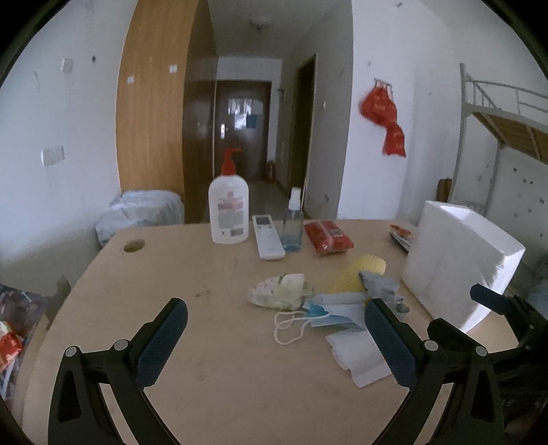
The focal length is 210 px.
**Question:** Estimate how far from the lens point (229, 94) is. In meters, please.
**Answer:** 3.153

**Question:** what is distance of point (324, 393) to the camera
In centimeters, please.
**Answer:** 17.9

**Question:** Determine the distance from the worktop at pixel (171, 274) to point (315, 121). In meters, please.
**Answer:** 2.213

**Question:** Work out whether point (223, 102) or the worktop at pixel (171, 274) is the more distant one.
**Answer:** point (223, 102)

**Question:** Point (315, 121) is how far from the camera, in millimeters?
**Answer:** 2001

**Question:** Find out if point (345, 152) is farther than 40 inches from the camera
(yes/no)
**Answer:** yes

